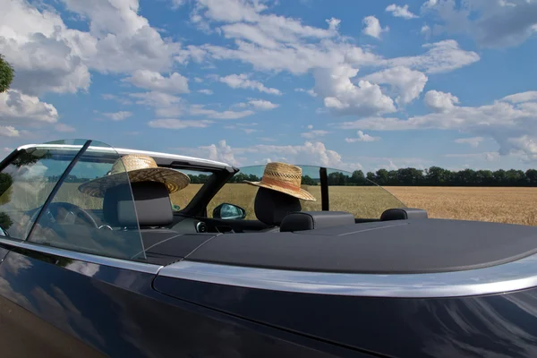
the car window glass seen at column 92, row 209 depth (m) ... 2.62
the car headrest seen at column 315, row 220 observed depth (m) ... 2.43
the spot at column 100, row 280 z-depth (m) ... 2.18
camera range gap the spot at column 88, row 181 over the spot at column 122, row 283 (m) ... 0.57
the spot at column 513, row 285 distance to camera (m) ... 1.82
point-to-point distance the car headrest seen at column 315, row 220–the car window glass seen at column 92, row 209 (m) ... 0.87
